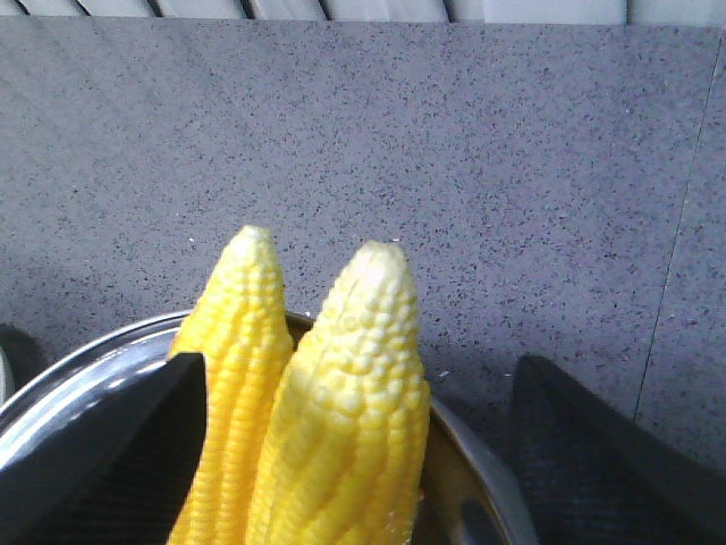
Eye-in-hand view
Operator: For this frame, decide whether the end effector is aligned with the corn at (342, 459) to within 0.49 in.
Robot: nope
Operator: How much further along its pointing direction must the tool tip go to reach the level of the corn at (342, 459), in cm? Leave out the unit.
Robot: 1.1
